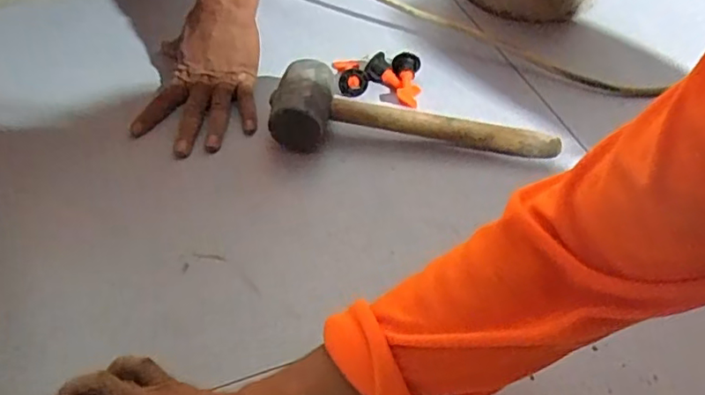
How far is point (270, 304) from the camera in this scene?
495 mm

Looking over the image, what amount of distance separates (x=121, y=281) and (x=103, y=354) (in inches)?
2.54

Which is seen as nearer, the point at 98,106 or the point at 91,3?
the point at 98,106

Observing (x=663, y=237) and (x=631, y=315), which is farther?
(x=631, y=315)

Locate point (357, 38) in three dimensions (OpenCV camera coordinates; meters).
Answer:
(0.007, -0.213, 0.783)

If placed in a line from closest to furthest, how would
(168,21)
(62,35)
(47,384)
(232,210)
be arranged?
(47,384) → (232,210) → (62,35) → (168,21)

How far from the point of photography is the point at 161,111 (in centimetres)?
62.1

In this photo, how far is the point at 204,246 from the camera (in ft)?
1.756

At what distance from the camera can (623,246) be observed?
300 mm

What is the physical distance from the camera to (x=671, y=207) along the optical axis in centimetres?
27.6

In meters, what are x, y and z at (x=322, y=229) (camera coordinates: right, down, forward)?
(-0.028, 0.030, 0.559)

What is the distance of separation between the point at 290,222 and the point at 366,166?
103mm

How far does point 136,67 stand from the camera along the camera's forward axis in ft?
2.307

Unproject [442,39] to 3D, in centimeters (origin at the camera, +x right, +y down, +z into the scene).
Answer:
(12.0, -21.1, 78.0)

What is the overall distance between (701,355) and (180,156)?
0.503m

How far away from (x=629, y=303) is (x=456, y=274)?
0.093 metres

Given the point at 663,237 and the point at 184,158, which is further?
the point at 184,158

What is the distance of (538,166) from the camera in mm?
617

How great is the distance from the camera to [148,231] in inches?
21.37

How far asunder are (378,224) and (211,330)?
7.22 inches

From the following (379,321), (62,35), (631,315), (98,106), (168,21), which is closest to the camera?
(631,315)

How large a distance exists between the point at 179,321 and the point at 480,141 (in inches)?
13.42

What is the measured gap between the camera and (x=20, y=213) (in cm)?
53.3
